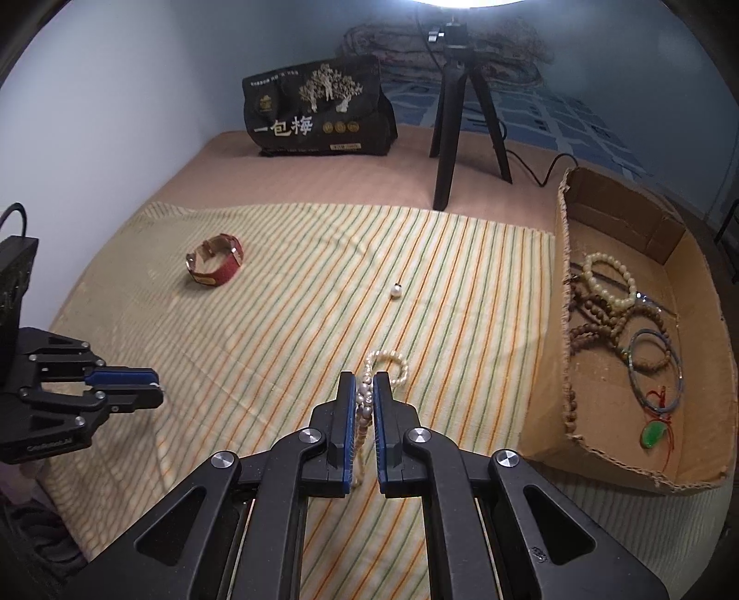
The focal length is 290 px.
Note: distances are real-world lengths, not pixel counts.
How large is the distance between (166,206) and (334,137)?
0.295 meters

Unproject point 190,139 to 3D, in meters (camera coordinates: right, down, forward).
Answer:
(-0.387, -0.374, 0.464)

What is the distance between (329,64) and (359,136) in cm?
11.5

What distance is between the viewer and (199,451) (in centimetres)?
15.2

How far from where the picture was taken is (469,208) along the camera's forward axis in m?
0.269

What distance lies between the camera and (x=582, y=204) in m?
0.215

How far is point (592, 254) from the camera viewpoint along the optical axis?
0.188m

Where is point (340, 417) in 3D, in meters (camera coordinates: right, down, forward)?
(-0.008, 0.036, 0.088)

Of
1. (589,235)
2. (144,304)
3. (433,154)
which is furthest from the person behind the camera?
(433,154)

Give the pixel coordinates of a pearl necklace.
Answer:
(390, 365)

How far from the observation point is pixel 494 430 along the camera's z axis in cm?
14.1

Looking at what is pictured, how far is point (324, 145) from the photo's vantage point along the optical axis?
36.5 centimetres

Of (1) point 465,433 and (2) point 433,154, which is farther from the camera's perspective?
(2) point 433,154

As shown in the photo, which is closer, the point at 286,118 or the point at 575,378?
the point at 575,378

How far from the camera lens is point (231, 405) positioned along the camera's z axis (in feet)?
0.562

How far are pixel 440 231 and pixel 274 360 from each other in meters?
0.177

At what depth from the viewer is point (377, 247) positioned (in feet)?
0.784

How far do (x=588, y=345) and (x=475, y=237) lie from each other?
0.443 feet
